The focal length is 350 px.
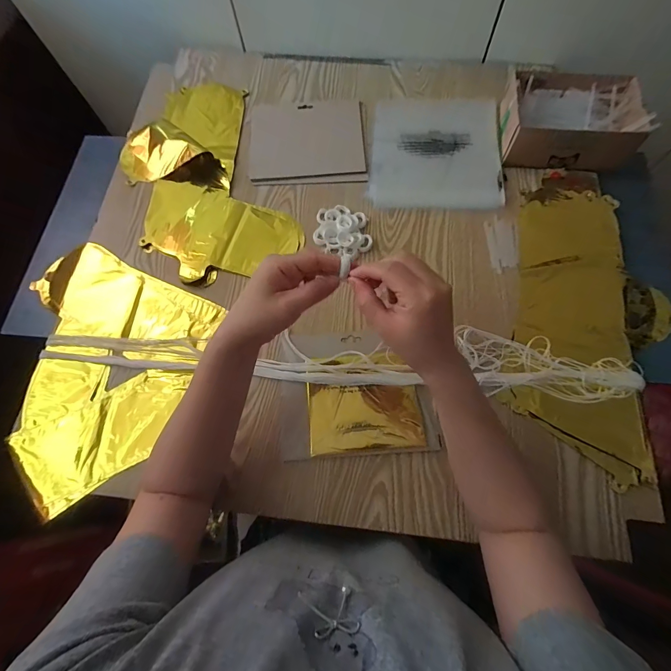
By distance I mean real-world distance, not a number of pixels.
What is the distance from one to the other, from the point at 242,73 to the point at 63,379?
0.632 metres

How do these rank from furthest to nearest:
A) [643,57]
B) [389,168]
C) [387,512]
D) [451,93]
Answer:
1. [643,57]
2. [451,93]
3. [389,168]
4. [387,512]

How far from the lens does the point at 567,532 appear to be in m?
0.397

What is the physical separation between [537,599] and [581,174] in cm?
59.1

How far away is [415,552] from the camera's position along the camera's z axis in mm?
513

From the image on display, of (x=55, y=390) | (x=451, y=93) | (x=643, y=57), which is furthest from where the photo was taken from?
(x=643, y=57)

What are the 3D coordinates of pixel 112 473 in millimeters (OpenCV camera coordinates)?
(-280, 173, 436)

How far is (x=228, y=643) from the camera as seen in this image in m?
0.221

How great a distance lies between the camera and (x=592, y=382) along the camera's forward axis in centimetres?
44.7

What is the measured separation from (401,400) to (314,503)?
16.3cm

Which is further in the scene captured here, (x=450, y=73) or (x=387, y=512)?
(x=450, y=73)

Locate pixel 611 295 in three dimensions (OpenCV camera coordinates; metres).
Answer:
(0.394, -0.057, 0.497)

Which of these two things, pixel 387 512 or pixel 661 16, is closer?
pixel 387 512

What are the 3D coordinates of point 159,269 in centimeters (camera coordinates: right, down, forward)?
(-26.9, -10.1, 53.1)

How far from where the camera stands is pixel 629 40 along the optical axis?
0.705m

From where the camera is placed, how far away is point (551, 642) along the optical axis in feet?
0.780

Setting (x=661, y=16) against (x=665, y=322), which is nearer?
(x=665, y=322)

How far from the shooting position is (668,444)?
822mm

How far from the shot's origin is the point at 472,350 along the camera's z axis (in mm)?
463

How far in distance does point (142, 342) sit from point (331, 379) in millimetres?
276

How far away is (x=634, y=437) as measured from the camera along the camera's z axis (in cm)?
43.3

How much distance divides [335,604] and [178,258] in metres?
0.483

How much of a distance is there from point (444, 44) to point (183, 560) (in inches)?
34.76
